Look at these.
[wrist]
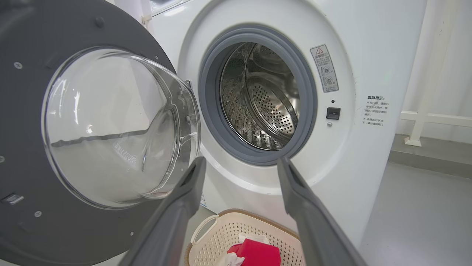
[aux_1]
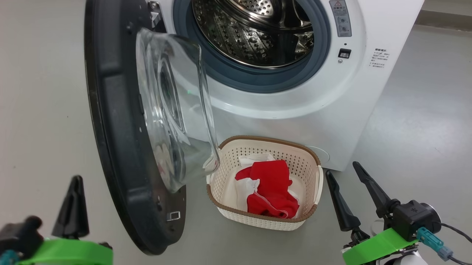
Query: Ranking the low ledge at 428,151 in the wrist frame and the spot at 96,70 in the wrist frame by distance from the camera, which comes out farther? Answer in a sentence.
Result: My answer is the low ledge at 428,151 in the wrist frame.
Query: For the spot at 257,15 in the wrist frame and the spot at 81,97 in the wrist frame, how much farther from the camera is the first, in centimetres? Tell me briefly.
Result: by 9.9 cm
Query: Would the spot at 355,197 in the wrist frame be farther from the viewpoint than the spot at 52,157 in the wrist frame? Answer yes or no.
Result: Yes
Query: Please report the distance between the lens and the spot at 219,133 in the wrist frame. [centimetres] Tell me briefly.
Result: It's about 55.4 cm away.
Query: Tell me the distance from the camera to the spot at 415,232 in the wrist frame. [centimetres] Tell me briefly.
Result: I'd estimate 57.2 cm.
